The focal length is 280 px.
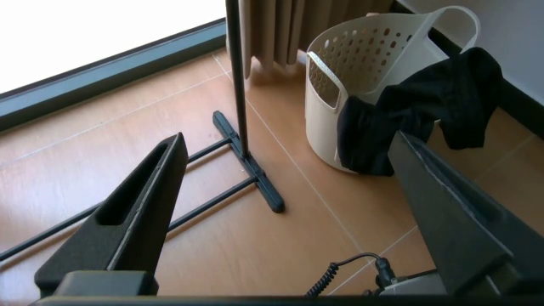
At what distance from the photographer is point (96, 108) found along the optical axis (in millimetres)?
1073

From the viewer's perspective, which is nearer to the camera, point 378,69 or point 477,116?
point 477,116

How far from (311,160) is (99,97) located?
86.5 centimetres

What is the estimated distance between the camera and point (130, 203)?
158 millimetres

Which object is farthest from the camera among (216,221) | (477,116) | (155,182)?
(216,221)

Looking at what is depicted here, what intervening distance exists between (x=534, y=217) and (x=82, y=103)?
5.275ft

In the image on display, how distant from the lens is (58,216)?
2.802 feet

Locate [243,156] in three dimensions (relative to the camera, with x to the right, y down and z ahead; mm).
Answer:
(-82, 12, 911)

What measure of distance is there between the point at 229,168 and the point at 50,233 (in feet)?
1.79

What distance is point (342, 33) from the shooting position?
834mm

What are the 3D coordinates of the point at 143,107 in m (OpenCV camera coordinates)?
(-0.487, -0.177, 1.079)

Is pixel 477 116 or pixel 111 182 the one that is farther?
pixel 111 182

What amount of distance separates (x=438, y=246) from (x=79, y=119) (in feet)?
4.01

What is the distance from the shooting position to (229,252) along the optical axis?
79.7cm

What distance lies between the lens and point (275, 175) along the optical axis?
35.97 inches

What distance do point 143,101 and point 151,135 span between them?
182mm

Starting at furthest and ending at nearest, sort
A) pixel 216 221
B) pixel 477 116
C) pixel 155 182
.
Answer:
1. pixel 216 221
2. pixel 477 116
3. pixel 155 182

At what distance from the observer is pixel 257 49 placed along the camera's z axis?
0.98 m

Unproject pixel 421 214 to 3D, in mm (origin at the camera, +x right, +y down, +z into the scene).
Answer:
(97, 39, 176)

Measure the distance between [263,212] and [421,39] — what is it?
27.22 inches

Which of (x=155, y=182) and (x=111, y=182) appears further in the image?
(x=111, y=182)

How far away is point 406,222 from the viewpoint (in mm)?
826

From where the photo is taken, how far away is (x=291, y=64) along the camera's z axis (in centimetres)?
107.2
